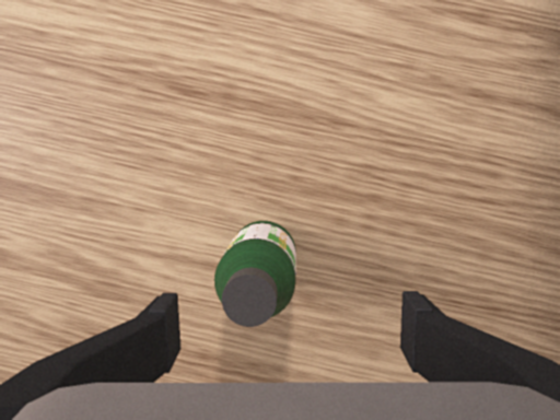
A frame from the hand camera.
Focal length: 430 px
- I'd like the distance from the camera to the bottle at (257, 273).
- Depth: 23.4 centimeters.
- I need the actual distance from pixel (152, 8) to the bottle at (257, 273), not the on-screen one.
- The distance is about 21.3 centimeters.
- Taking depth into account, what's the distance between pixel (184, 100) and pixel (43, 173)?
- It comes to 12.6 centimeters.
- Pixel (152, 8) — depth?
- Its depth is about 31.0 centimeters.
